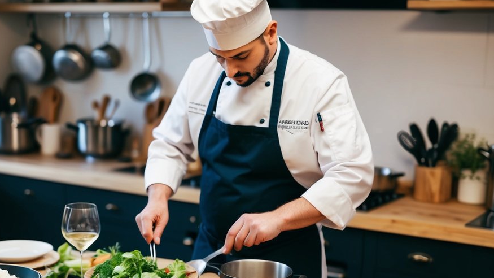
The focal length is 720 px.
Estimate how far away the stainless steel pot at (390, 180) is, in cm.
315.6
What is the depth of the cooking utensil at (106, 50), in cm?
411.7
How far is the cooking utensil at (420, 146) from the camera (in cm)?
312.3
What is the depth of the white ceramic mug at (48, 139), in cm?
414.5
